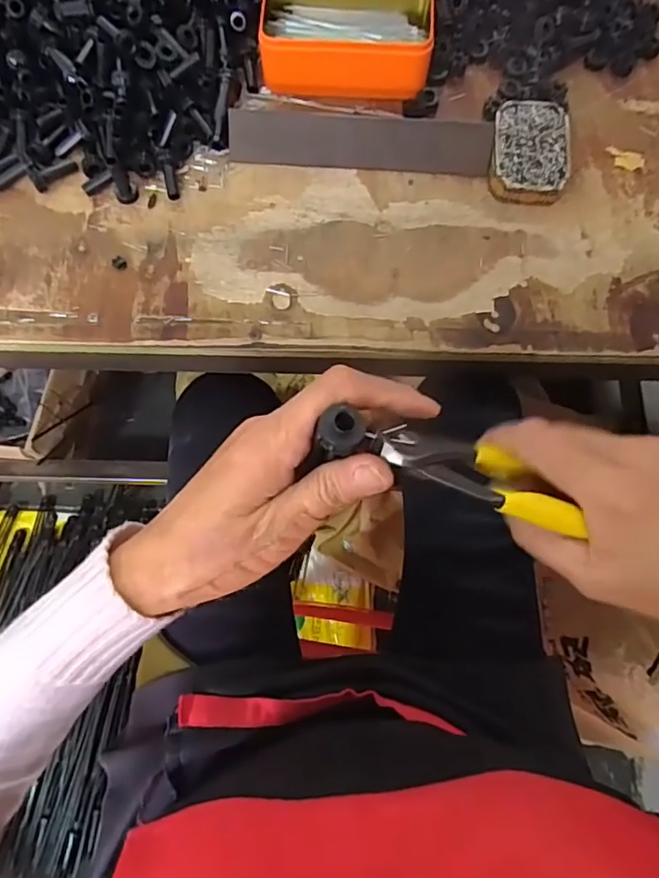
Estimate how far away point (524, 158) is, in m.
0.44
